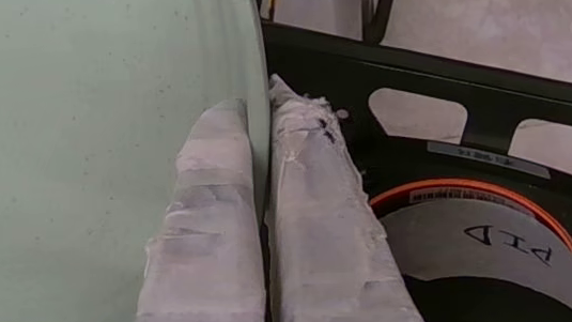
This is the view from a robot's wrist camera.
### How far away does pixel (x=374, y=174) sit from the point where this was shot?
Depth: 258 millimetres.

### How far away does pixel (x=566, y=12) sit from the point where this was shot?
Depth: 937 millimetres.

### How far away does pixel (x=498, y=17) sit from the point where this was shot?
Depth: 956 millimetres.

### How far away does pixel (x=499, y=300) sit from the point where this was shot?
Depth: 190 millimetres.

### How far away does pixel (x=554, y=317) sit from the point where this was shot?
Depth: 191 millimetres.

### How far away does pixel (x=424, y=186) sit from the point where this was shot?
Depth: 245 millimetres.

